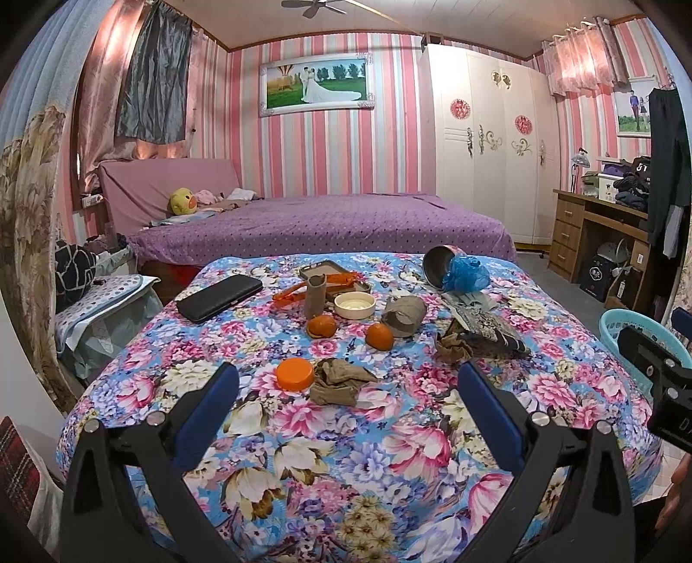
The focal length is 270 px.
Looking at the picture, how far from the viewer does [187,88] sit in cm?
153.6

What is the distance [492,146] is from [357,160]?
4.948 feet

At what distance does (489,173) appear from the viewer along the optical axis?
221.1cm

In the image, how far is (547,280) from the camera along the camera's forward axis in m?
1.729

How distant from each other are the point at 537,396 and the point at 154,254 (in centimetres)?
159.1

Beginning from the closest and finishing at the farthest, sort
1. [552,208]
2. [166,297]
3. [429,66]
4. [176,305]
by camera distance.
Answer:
[176,305] < [166,297] < [429,66] < [552,208]

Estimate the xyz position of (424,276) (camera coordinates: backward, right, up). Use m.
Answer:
(-0.505, 0.150, 0.015)

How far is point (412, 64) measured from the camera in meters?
2.287

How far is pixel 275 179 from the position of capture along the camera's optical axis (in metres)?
2.929

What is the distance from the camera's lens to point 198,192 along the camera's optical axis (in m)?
1.984

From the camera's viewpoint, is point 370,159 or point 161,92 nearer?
point 161,92

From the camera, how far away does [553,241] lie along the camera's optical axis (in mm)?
1889

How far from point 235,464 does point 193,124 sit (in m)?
2.672

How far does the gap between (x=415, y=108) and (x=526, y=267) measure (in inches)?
83.50

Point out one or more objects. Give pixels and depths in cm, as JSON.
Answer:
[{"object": "tabletop", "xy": [389, 477], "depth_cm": 15.9}, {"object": "orange lid", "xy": [295, 373], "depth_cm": 25.8}, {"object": "cardboard tube", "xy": [315, 296], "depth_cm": 37.0}, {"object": "brown crumpled wad", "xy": [340, 383], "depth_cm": 22.1}]

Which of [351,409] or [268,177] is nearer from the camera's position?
[351,409]

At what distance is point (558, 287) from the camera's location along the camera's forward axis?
1597 mm

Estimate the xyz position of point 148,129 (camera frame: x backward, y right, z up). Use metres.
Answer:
(-1.263, -1.414, 1.104)
